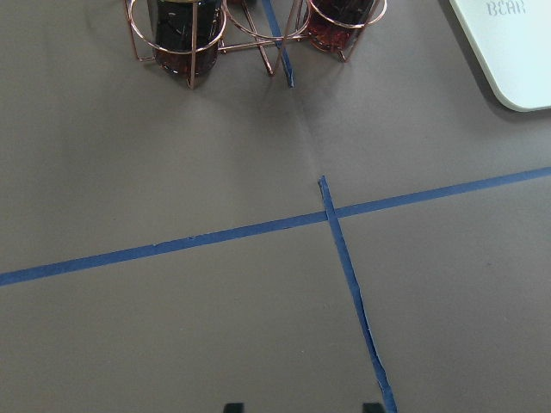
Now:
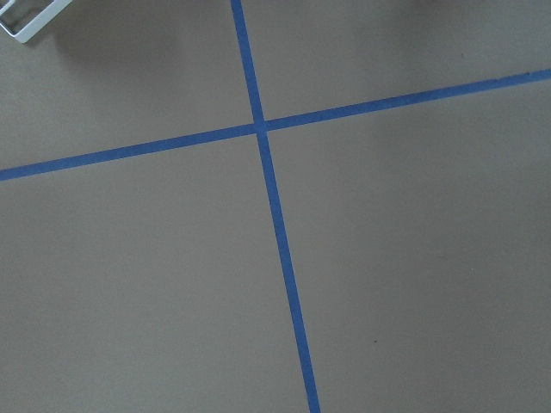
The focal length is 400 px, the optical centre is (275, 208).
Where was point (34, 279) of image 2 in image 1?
out of view
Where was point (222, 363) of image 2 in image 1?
out of view
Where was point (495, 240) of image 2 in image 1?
out of view
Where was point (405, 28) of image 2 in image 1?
[56, 192]
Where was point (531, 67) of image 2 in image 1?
[197, 231]
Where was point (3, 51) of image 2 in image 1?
out of view
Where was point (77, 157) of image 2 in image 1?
out of view
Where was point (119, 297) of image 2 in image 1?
out of view
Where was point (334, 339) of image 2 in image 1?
out of view
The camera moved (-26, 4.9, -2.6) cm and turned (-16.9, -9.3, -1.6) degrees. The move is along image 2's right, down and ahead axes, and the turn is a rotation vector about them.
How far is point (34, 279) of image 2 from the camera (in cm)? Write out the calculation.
In image 1: out of view, so can't triangulate
Estimated depth ≈ 37.7 cm
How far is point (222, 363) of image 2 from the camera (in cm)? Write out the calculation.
In image 1: out of view, so can't triangulate
Estimated depth ≈ 37.9 cm
